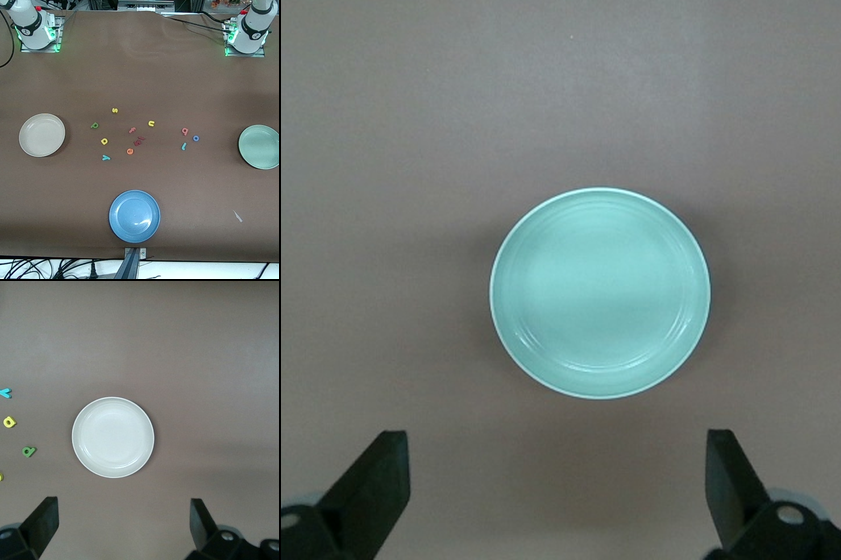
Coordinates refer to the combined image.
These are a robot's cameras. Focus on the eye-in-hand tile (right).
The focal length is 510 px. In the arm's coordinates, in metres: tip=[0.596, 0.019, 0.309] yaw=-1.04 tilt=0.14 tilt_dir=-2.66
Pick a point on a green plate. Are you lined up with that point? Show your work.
Green plate: pixel (600, 292)
Going straight down, the gripper lands at: (581, 239)
Offset right in the picture ~ 0.017 m
Offset up in the picture ~ -0.053 m
Picture right, in the arm's axes = (cos(yaw), sin(yaw)) = (cos(-1.04), sin(-1.04)) = (0.506, -0.862)
Picture up, in the arm's axes = (-sin(yaw), cos(yaw)) = (0.862, 0.506)
Move = offset right * picture right + offset up * picture up = 0.017 * (0.506, -0.862) + (-0.053) * (0.862, 0.506) = (-0.037, -0.041) m
New position = tip + move = (0.596, 0.019) + (-0.037, -0.041) = (0.559, -0.022) m
Length of the move = sqrt((-0.037)**2 + (-0.041)**2) = 0.055 m
Lined up (within 0.02 m)? 0.055 >= 0.02, so no
